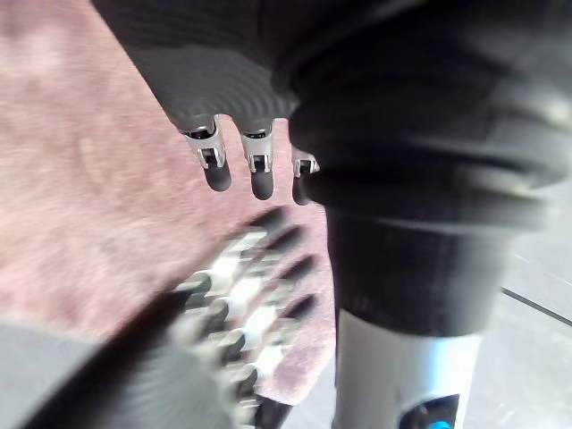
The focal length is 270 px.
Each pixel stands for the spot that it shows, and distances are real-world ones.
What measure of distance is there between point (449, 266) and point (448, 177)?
0.018 metres

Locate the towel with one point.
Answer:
(88, 179)

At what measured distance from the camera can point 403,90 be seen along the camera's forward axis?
0.048 metres

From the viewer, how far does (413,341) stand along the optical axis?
0.062 m

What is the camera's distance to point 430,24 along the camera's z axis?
0.043 meters

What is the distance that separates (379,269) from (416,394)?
34 mm

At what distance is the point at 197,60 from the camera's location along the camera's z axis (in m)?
0.072

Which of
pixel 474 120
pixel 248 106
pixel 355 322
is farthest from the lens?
pixel 248 106

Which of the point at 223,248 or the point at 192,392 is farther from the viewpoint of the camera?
the point at 223,248

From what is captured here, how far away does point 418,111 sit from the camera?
4.8cm

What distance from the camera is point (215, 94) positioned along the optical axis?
8.7 cm

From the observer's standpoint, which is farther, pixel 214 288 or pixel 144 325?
pixel 214 288

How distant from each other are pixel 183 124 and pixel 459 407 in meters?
0.131

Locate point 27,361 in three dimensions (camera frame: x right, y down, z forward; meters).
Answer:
(-0.310, 0.161, 0.310)

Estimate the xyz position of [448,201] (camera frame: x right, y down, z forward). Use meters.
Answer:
(0.029, -0.004, 0.052)

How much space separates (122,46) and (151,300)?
0.101m

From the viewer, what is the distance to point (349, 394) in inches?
3.06

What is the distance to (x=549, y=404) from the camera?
415 millimetres
